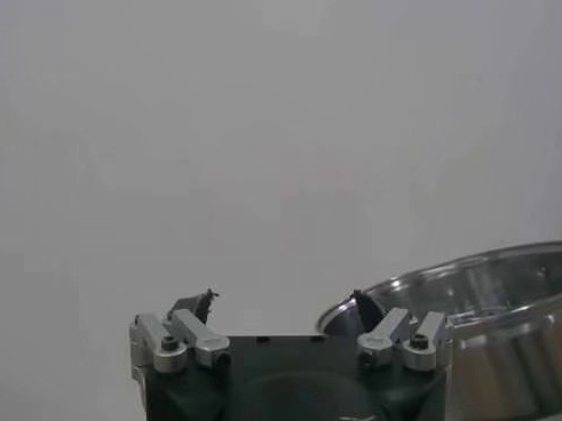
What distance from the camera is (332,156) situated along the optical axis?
0.723 metres

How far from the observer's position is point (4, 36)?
628 mm

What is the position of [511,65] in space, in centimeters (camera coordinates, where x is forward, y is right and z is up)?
(79.7, 47.6, 30.0)

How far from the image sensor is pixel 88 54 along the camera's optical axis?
65.7 cm

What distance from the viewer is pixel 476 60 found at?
0.785 m

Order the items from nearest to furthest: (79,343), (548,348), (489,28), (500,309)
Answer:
1. (548,348)
2. (500,309)
3. (79,343)
4. (489,28)

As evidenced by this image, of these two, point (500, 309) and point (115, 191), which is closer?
point (500, 309)

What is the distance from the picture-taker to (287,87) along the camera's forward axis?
0.724 m

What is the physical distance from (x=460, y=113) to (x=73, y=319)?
829 millimetres

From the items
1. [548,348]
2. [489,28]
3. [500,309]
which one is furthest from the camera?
[489,28]

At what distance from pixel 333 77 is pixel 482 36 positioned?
33.2 cm

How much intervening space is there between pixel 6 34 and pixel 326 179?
62.1 centimetres

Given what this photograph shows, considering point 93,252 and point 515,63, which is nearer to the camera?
point 93,252

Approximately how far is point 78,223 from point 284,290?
387 mm

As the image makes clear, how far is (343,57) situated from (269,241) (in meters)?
0.390

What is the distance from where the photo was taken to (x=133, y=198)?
0.665 m

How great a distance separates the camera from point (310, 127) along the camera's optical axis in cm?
72.6

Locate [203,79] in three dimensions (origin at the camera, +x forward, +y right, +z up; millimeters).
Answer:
(696, -146, 244)

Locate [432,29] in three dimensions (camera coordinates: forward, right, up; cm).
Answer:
(77.5, 30.6, 36.8)

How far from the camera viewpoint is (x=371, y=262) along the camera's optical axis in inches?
27.52

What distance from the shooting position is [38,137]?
0.638m

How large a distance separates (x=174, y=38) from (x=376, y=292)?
1.860ft

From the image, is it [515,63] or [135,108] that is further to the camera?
[515,63]
